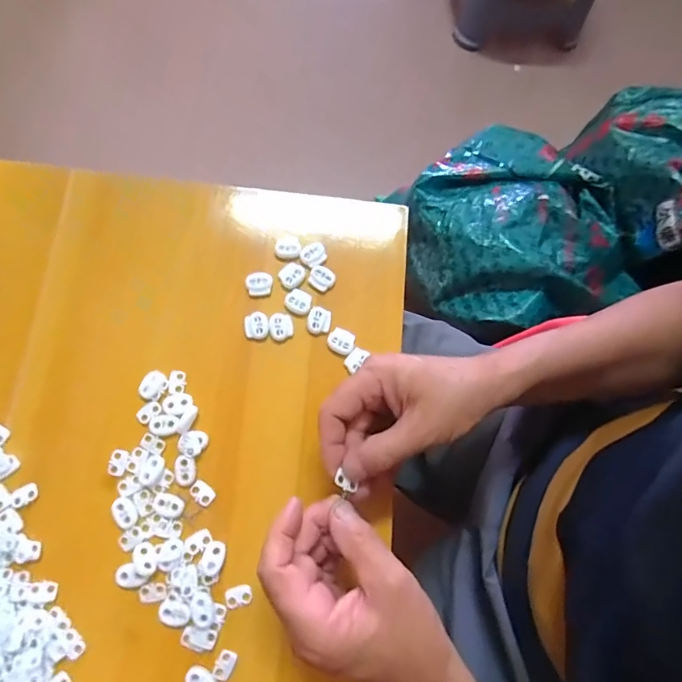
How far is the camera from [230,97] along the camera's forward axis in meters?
1.416

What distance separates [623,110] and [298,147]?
1027mm

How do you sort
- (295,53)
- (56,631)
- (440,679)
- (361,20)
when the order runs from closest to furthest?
(440,679), (56,631), (361,20), (295,53)

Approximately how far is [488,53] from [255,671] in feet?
4.102

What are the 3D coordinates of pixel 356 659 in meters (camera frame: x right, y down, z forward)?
(0.008, 0.172, 0.253)

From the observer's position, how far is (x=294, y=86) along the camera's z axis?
138.2cm

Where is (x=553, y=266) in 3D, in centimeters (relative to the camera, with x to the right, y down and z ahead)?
(29.7, -10.4, 65.4)

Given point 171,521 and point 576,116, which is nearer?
point 171,521

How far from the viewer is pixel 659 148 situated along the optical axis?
2.339 feet

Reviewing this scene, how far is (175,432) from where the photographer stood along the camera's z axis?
1.175ft

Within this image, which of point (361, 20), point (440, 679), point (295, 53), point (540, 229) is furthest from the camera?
point (295, 53)

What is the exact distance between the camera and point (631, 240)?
757 mm

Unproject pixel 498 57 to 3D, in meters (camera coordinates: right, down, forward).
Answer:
(0.371, -0.669, 1.103)

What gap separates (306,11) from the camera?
115.8cm

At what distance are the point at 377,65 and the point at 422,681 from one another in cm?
135.1

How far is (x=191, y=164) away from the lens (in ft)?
5.100

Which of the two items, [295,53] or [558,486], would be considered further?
[295,53]

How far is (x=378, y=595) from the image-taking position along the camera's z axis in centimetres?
26.4

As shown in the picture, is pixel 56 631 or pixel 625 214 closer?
pixel 56 631

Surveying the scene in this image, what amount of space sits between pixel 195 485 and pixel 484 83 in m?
1.240

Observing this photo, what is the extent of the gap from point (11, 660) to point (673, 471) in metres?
0.435

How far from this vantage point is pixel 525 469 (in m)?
0.434

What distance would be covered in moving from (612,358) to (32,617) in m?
0.446
